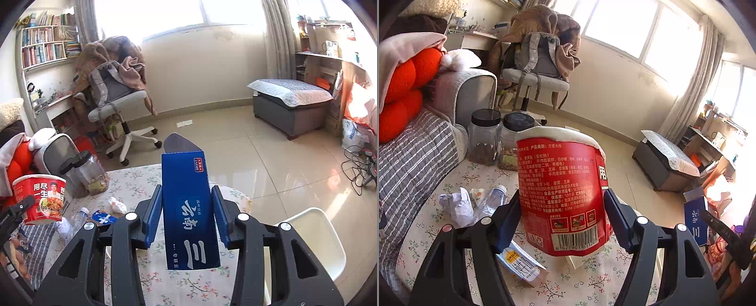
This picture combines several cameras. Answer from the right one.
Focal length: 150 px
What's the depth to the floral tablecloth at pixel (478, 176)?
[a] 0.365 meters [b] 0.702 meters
[a]
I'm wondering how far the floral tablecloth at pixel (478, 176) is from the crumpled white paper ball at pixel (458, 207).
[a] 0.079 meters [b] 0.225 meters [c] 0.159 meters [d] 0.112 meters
[c]
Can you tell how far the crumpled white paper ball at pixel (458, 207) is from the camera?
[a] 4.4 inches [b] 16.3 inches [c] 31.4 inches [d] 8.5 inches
[d]
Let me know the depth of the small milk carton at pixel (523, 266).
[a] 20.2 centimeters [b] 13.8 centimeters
[a]
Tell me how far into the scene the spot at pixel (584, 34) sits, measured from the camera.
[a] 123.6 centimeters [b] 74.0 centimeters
[a]
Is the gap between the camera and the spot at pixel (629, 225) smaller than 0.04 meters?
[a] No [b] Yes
[a]
